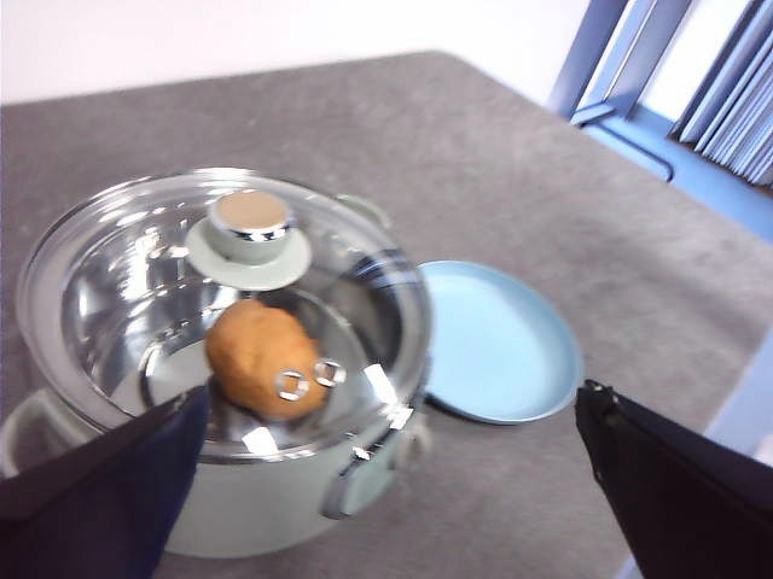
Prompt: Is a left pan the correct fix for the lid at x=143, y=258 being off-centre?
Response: yes

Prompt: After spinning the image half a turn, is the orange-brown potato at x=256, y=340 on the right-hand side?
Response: yes

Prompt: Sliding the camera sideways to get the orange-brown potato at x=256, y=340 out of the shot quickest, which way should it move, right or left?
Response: right

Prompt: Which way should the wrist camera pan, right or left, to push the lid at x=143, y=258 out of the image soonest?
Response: right

